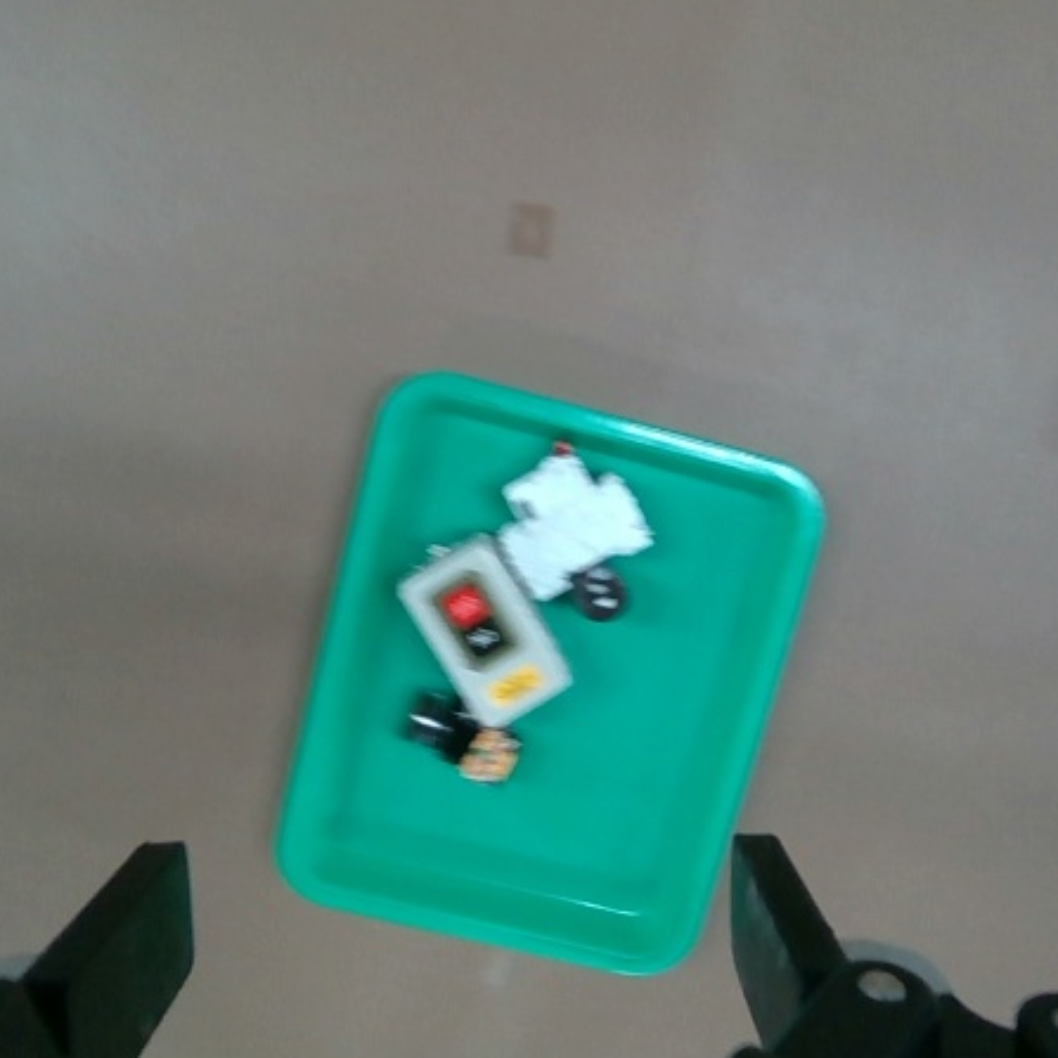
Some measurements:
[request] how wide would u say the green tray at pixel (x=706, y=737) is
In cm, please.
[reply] Around 26.8 centimetres, I'd say.
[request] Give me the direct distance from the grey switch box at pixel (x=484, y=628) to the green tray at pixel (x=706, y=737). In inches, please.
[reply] My estimate is 6.6 inches.
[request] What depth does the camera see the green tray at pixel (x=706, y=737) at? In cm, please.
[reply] Looks like 56.9 centimetres.
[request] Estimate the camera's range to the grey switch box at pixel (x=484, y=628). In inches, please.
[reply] 20.0 inches, roughly.
